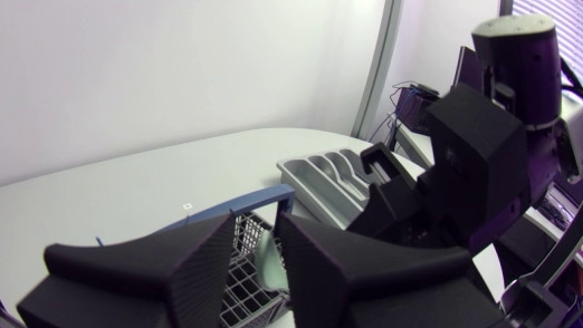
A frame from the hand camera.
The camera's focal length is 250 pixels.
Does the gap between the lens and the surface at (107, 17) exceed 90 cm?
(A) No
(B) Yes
A
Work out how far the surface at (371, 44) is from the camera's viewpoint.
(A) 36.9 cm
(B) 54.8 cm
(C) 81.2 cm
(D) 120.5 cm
D
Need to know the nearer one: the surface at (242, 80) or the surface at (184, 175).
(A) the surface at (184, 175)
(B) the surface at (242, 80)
A
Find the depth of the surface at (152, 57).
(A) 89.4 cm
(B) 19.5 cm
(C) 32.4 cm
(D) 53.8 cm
D
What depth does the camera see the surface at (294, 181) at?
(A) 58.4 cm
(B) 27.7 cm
A
